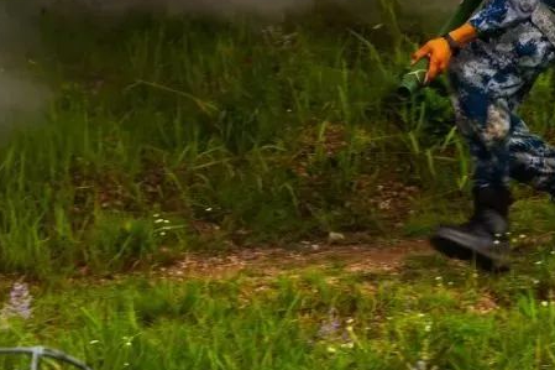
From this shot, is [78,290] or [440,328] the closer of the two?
[440,328]

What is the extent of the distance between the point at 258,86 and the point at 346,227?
96 centimetres

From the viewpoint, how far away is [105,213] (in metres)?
5.60

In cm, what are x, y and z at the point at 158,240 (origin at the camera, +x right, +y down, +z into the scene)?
(-45, 21, 545)

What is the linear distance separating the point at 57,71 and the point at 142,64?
1.31 feet

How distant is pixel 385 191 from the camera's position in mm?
5912

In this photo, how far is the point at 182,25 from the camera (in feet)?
22.4

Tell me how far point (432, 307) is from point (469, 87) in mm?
763

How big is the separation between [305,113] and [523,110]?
948mm

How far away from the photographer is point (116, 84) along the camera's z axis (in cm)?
648

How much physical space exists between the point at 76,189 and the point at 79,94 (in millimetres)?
799

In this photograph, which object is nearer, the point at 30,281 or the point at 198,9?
the point at 30,281

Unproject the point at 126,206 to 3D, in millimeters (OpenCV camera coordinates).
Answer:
(-597, 83, 5718)

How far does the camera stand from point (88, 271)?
530cm

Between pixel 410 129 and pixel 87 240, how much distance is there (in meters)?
1.52

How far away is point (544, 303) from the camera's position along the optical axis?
4.51 metres

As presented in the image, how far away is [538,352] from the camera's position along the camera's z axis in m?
4.10

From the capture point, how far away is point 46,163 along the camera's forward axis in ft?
19.0

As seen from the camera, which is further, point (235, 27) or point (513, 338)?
point (235, 27)

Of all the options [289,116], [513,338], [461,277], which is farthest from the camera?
[289,116]

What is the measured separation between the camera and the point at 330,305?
4.74 metres

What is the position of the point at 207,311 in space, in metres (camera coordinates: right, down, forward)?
(-0.23, 0.41, 4.67)

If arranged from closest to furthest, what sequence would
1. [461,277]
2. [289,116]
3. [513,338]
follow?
1. [513,338]
2. [461,277]
3. [289,116]
